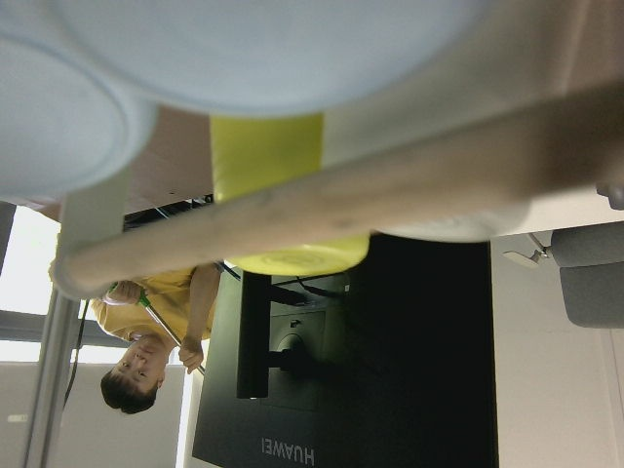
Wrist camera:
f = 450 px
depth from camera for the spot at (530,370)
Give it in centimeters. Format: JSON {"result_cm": 200.7}
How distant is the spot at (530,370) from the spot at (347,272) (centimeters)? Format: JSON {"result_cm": 180.2}
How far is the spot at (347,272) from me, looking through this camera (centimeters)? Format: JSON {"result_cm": 57.0}
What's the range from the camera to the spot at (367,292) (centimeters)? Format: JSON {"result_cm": 53.6}
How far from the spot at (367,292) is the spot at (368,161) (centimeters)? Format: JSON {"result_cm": 47.2}
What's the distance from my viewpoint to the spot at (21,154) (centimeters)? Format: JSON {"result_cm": 10.1}
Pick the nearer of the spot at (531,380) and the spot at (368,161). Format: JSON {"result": "spot at (368,161)"}
